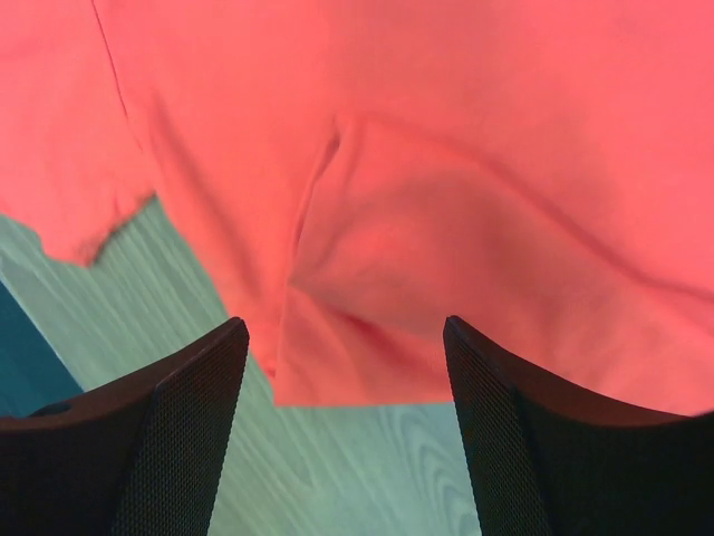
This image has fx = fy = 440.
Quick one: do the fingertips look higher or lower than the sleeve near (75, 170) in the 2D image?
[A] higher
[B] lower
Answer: [B]
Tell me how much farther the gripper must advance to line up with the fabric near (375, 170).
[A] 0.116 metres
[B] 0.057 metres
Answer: [B]
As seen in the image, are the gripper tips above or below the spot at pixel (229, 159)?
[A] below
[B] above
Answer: [A]
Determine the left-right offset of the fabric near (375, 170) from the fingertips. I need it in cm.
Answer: 1.2 centimetres to the right.
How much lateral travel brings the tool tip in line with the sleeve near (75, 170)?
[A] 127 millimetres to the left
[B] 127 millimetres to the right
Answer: [A]
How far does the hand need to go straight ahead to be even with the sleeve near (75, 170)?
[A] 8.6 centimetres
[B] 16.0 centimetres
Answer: [A]
